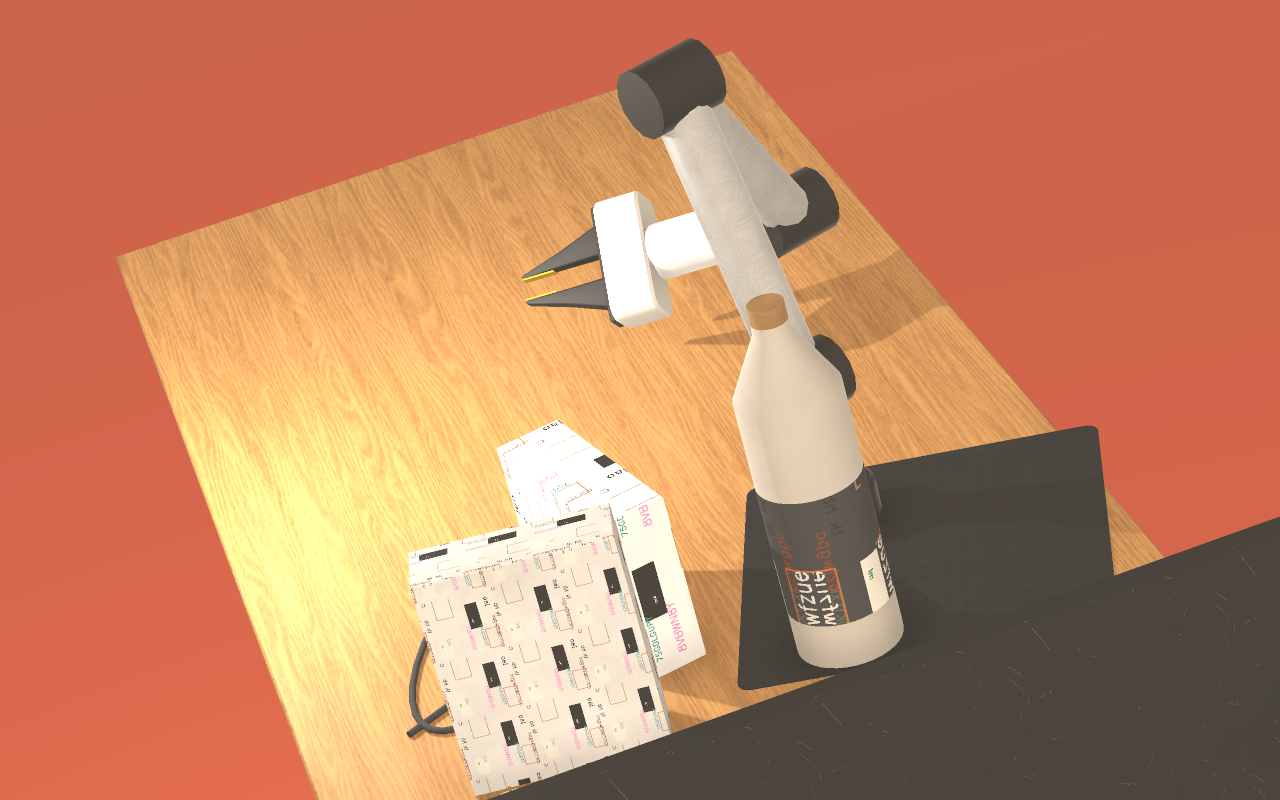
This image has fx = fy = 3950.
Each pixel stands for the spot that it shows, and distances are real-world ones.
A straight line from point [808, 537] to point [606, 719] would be 0.7 feet long.
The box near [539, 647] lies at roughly 10.0 feet from the camera.
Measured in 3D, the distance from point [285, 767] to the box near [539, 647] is 5.8 feet.
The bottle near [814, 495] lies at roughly 10.1 feet from the camera.
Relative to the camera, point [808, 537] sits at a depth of 10.2 feet.
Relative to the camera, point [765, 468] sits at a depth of 10.1 feet.
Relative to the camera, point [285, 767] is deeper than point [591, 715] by 5.6 feet.
